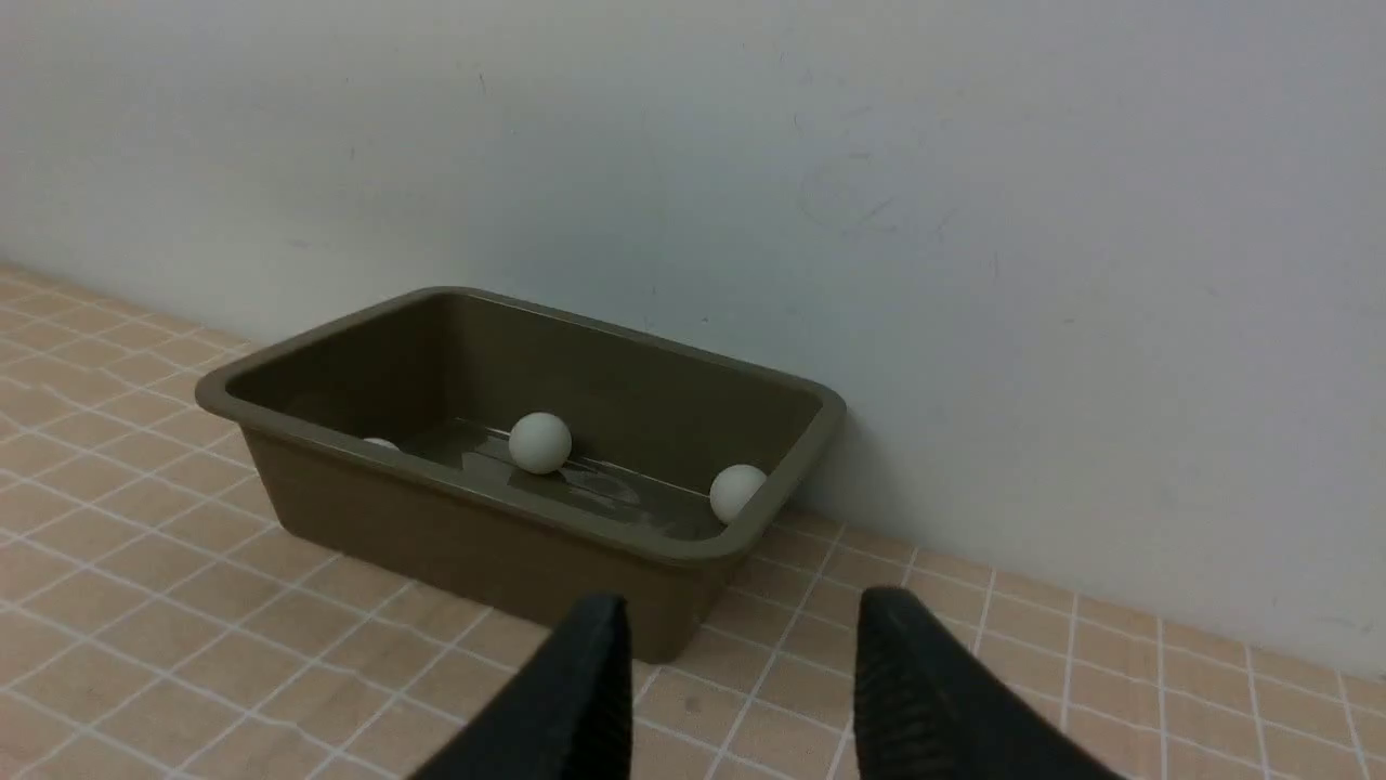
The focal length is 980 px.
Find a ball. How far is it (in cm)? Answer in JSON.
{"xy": [541, 440], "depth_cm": 62.7}
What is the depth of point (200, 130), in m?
0.72
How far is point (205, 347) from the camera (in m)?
0.75
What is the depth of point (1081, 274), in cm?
54.1
